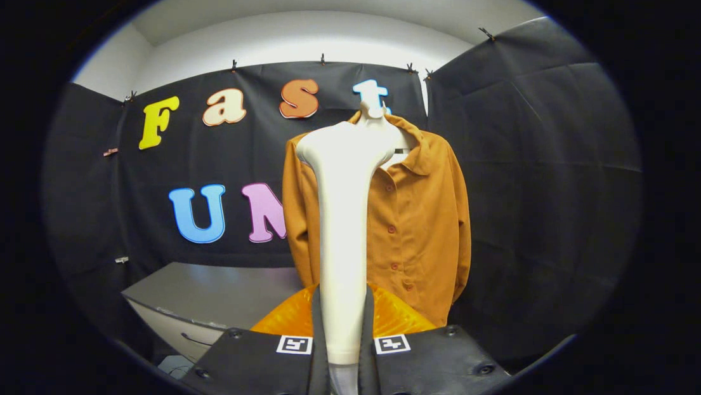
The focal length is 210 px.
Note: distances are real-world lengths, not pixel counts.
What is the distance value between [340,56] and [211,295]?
1417 mm

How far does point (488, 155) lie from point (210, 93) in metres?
1.382

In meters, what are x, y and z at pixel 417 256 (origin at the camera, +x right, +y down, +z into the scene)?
(0.151, 0.152, 0.435)

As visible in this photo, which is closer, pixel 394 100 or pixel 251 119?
pixel 251 119

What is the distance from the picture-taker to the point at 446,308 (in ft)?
1.410

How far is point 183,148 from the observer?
742 millimetres

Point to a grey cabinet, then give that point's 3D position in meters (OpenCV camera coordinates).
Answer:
[212,295], at (-0.341, 0.284, 0.377)

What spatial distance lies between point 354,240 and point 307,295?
4.9cm

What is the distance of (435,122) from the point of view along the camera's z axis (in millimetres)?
1119

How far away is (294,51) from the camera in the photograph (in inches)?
35.00

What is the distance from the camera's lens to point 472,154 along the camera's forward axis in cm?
83.4

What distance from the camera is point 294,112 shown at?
0.914 meters

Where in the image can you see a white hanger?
(373,110)

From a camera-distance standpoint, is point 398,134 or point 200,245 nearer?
point 398,134

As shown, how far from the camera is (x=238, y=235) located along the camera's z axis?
0.860 meters

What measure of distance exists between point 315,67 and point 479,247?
1327mm

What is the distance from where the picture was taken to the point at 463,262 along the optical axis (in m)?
0.503

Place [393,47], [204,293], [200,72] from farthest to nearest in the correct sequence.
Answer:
[393,47] > [200,72] > [204,293]

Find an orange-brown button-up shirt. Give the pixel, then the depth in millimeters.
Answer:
(415, 218), 439 millimeters

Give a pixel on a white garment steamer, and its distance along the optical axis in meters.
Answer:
[342,213], 0.127 meters

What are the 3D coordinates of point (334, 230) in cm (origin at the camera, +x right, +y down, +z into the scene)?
(-1.0, 2.3, 12.4)
